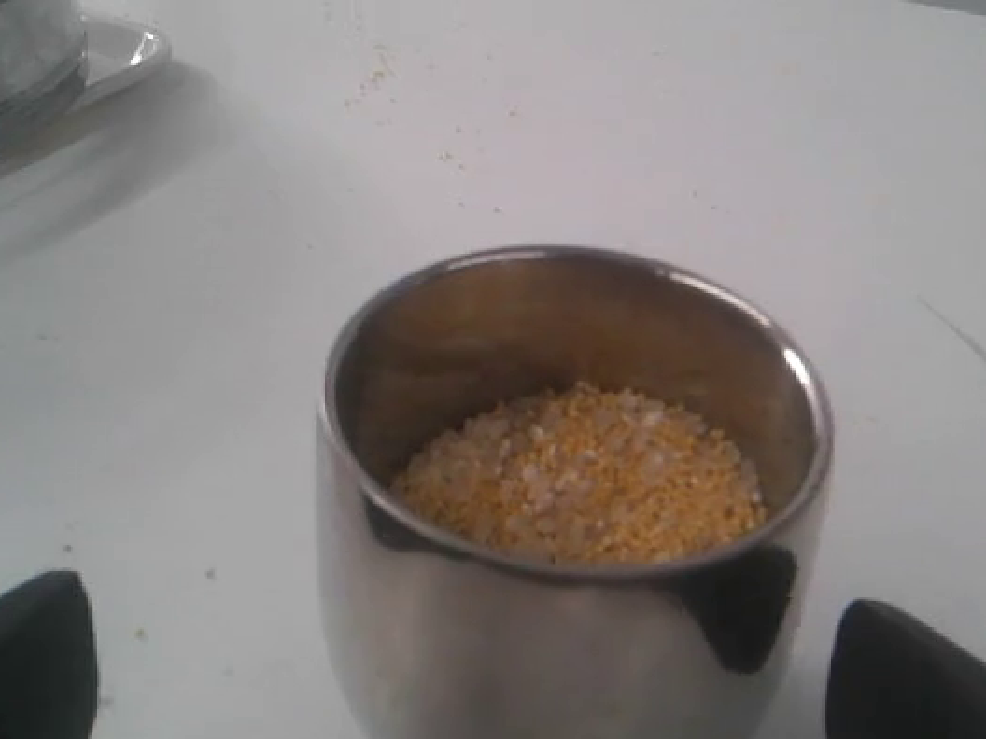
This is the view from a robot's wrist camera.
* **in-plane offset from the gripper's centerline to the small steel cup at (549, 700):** right by 10 millimetres; down by 1 millimetre
